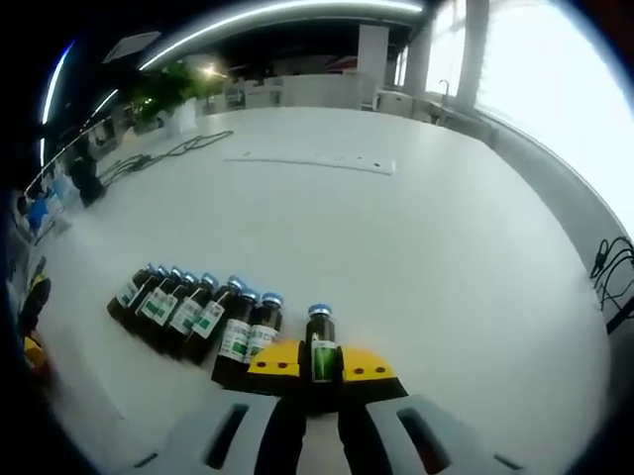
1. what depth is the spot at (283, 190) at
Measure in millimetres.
250 mm, roughly.
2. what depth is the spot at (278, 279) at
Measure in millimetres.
159 mm, roughly.
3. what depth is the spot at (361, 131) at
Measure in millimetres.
461 mm, roughly.
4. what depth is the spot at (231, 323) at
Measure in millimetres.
113 mm, roughly.
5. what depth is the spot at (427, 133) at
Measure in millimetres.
537 mm, roughly.
